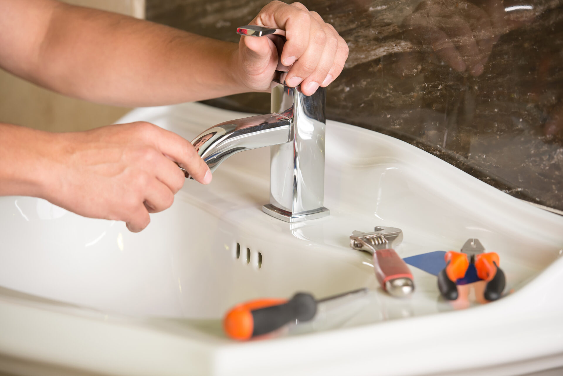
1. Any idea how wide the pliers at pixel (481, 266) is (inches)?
2.0 inches
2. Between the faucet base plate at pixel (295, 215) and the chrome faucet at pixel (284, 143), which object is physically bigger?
The chrome faucet
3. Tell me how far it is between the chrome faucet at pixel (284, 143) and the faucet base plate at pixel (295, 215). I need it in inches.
3.0 inches
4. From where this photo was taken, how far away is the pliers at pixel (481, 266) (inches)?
21.6 inches
